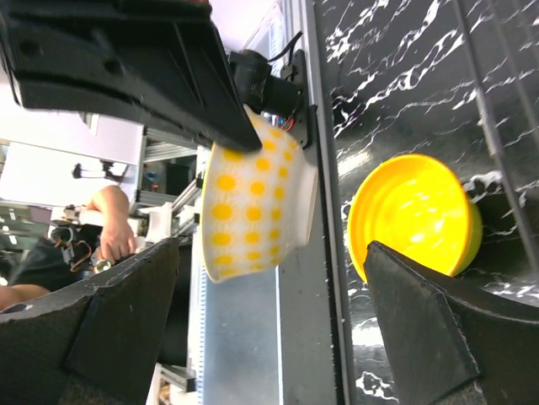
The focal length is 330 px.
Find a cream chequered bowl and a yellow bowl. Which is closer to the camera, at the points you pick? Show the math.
Cream chequered bowl: at (258, 194), depth ≈ 18.1 cm
Yellow bowl: at (413, 207), depth ≈ 32.2 cm
Compare the depths: 18.1 < 32.2
Closer to the camera: cream chequered bowl
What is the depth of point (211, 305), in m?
0.79
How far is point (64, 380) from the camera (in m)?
0.07
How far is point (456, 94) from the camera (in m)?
0.34
